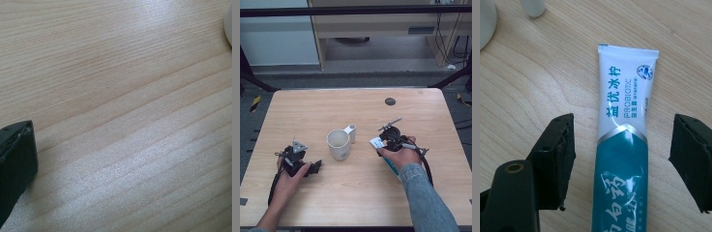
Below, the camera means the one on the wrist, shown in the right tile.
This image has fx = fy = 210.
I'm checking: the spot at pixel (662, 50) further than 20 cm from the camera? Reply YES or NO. NO
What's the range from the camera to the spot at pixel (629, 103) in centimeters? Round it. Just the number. 14
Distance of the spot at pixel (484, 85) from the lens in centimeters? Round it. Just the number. 16
